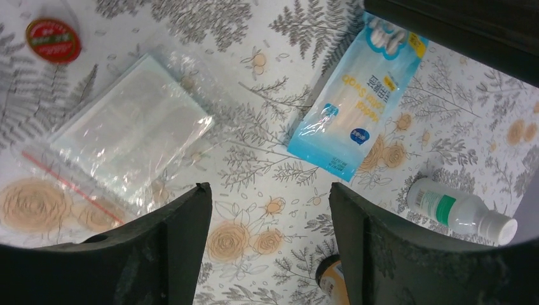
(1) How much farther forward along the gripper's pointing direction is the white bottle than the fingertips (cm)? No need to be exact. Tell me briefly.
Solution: Around 6 cm to go.
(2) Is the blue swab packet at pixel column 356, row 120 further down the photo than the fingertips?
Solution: No.
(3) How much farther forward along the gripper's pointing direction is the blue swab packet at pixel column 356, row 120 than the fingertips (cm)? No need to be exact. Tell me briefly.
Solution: Around 12 cm to go.
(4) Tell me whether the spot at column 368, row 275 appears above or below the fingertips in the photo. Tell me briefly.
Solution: In the photo, the spot at column 368, row 275 is below the fingertips.
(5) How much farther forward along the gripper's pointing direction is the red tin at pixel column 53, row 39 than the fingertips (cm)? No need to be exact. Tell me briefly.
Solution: Around 8 cm to go.
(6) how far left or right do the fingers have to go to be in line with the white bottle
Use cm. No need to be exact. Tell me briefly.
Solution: 20 cm right, roughly.
